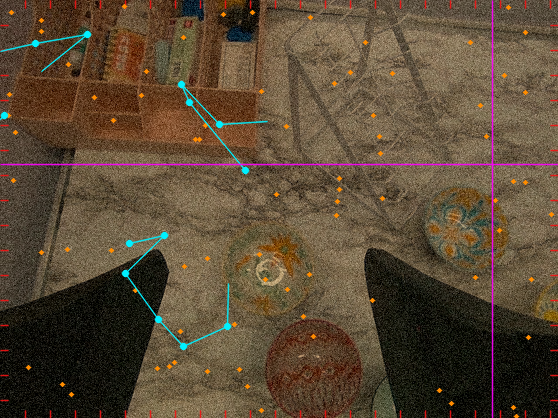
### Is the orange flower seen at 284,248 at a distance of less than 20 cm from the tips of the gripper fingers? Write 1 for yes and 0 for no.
0

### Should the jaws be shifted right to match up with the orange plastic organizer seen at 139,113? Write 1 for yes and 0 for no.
0

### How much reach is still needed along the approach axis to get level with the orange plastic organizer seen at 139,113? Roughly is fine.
about 34 cm

